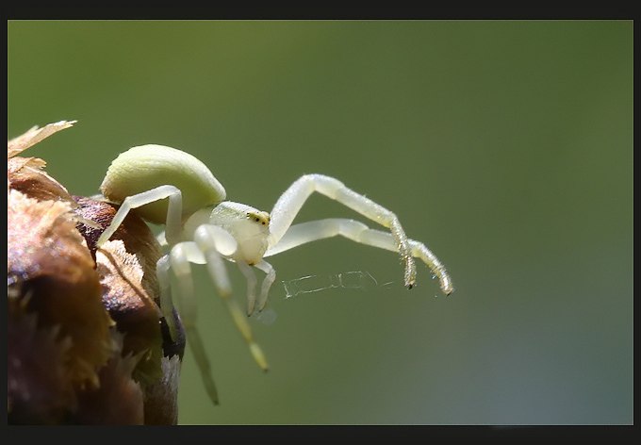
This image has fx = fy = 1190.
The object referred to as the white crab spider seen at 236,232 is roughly 2 cm long.
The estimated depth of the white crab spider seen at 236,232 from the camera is 7 cm.
